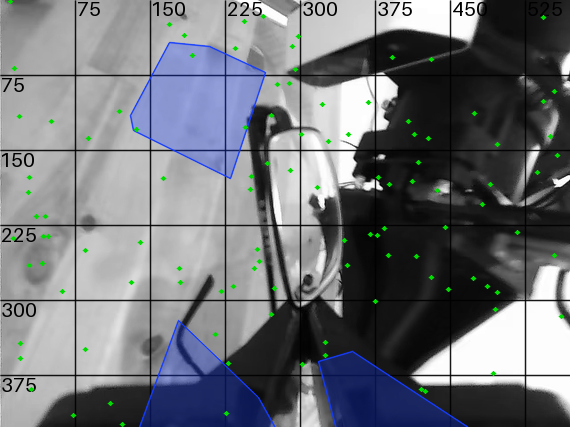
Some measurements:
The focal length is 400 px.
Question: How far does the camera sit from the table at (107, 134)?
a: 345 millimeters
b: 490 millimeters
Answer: a

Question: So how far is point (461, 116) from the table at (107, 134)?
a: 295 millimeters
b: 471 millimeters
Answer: a

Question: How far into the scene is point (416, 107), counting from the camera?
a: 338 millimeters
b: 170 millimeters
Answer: b

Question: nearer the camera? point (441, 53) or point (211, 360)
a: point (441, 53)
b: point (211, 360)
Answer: a

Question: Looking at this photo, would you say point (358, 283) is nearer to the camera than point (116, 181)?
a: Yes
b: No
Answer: a

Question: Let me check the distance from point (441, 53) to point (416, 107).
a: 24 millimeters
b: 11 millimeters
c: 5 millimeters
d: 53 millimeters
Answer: d

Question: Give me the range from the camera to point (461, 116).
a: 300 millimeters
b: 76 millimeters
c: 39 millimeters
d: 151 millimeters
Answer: d

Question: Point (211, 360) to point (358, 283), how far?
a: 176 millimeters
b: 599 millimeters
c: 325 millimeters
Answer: a

